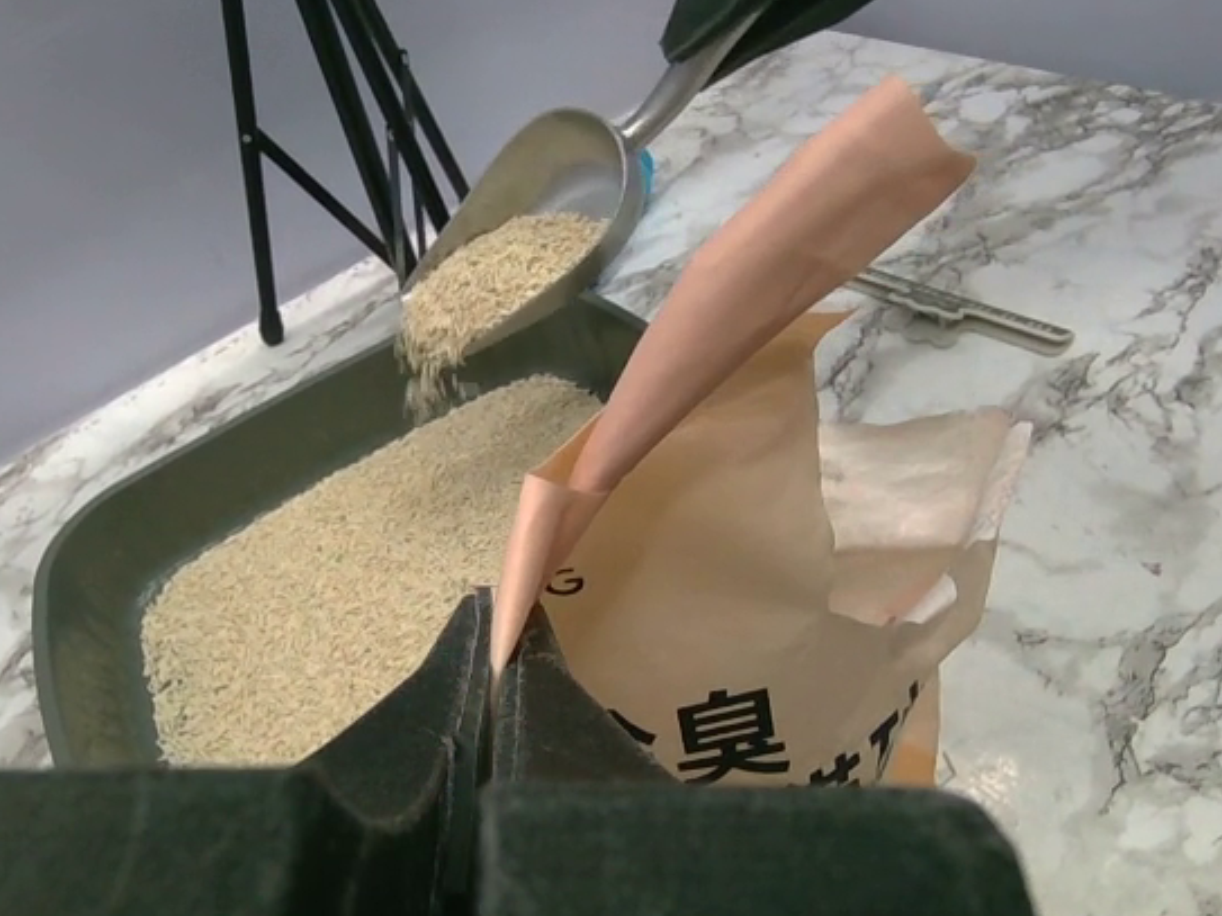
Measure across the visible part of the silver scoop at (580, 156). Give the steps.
Physical size ≈ 6.5 cm
Edges: (534, 121), (643, 204)
Size in the image = √((643 − 534)² + (204 − 121)²) = 137 px
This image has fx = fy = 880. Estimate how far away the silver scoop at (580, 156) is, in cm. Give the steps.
Depth = focal length × physical size / size in the image = 880 × 6.5 / 137 = 41.8 cm
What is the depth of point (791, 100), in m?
0.776
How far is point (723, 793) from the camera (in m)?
0.034
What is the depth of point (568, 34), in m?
0.760
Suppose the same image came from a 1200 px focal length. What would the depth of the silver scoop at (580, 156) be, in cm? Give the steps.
Depth = focal length × physical size / size in the image = 1200 × 6.5 / 137 = 56.9 cm
